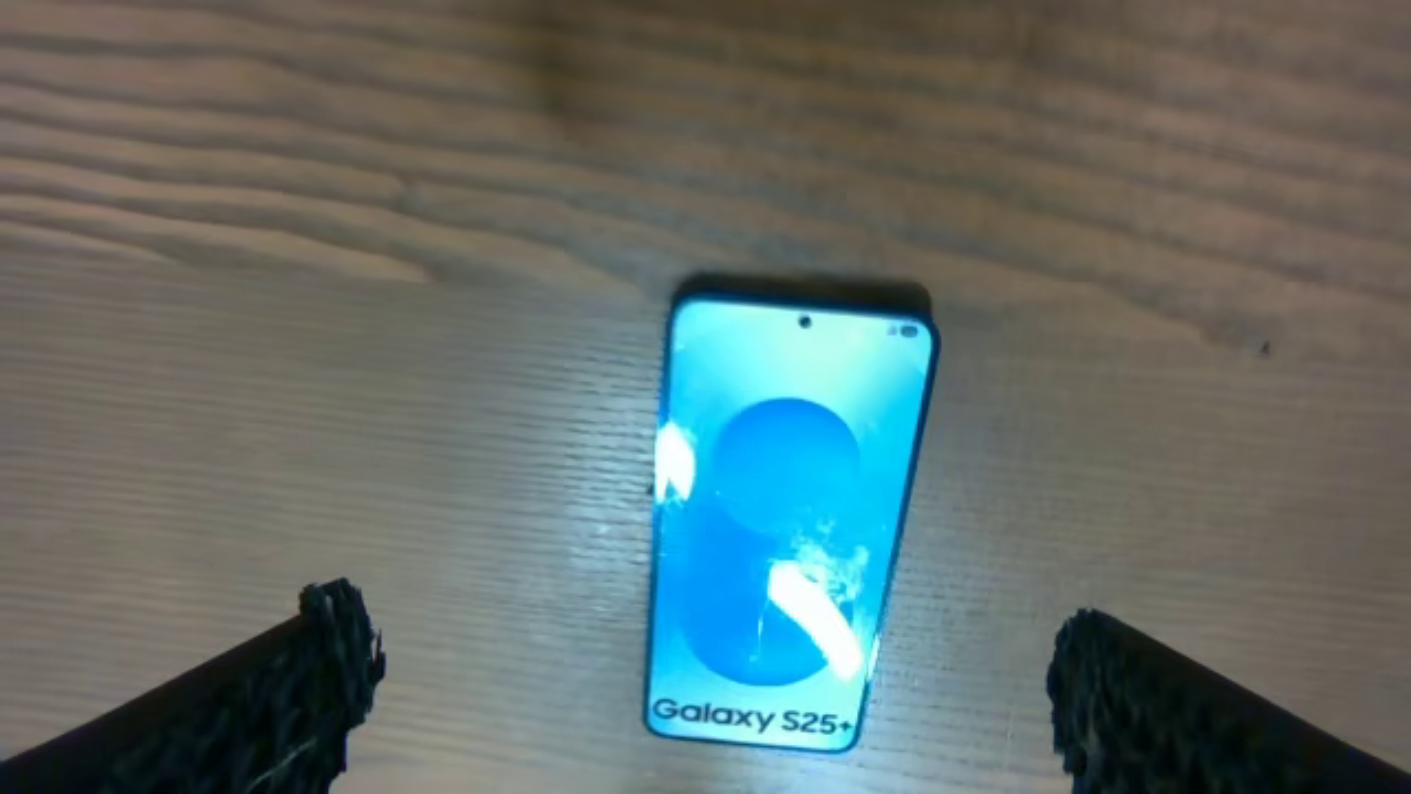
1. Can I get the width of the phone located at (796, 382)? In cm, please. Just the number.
7.6
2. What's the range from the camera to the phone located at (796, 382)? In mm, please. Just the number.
204
